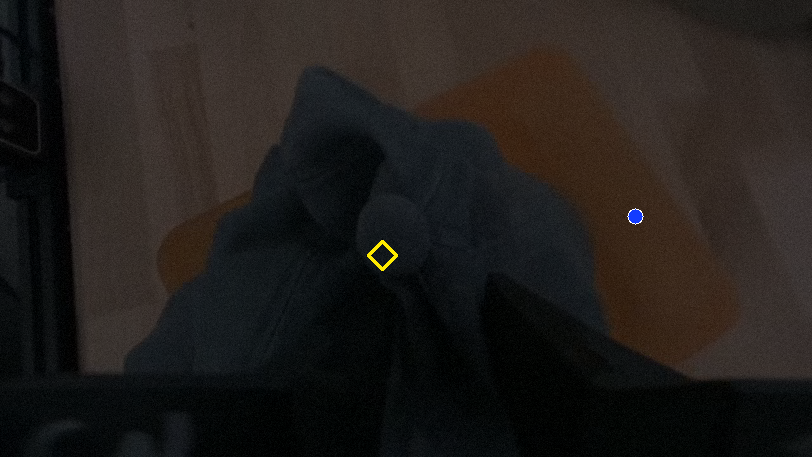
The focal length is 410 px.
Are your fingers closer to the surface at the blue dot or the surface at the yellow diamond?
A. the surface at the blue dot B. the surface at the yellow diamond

B

